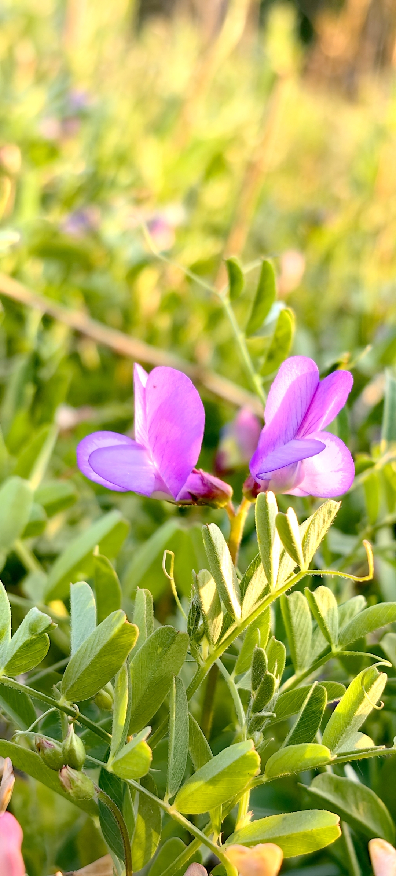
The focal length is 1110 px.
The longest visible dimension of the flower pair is 0.037 metres.
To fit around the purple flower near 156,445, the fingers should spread 0.017 metres.
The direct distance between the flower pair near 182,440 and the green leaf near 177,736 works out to 0.040 metres.
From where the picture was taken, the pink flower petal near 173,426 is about 0.156 metres away.
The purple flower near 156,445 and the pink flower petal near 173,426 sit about 0.006 metres from each other.
